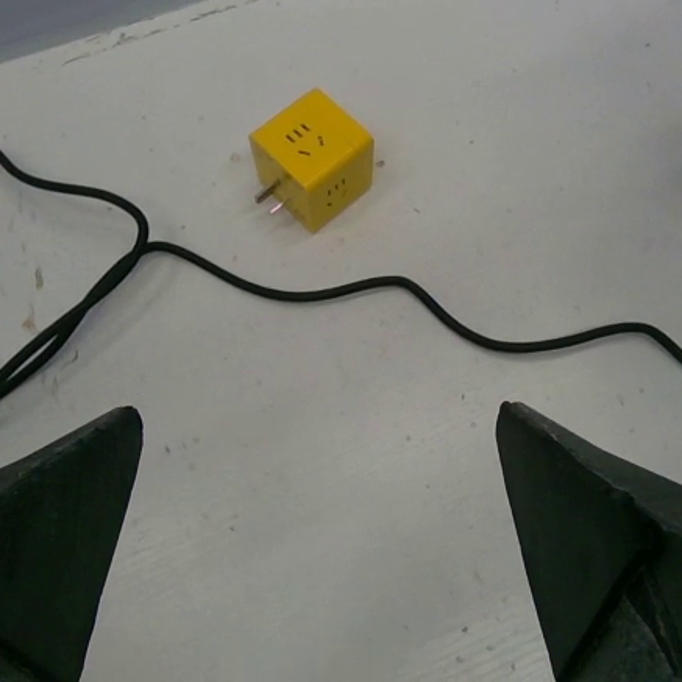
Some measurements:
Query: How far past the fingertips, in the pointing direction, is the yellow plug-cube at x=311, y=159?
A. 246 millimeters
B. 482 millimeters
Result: A.
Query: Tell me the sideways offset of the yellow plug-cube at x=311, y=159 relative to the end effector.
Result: left: 17 millimeters
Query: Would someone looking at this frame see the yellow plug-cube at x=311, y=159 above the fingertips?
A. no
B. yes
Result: B.
